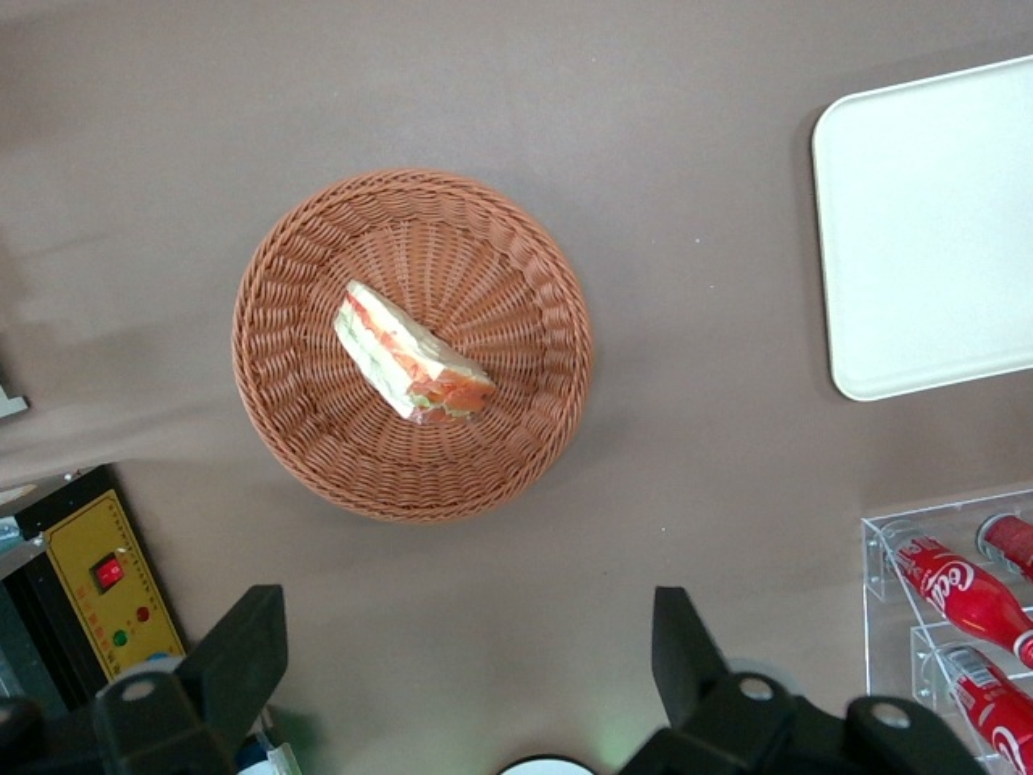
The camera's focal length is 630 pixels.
| the reddish-brown wicker basket at <291, 420> width (real) (inches) | 11.4 |
| 3D dist the reddish-brown wicker basket at <291, 420> to the sandwich at <414, 357> (inches) | 6.2 |
| camera range to the cream tray at <936, 228> (inches) | 21.4 |
| the sandwich at <414, 357> depth (inches) | 17.9 |
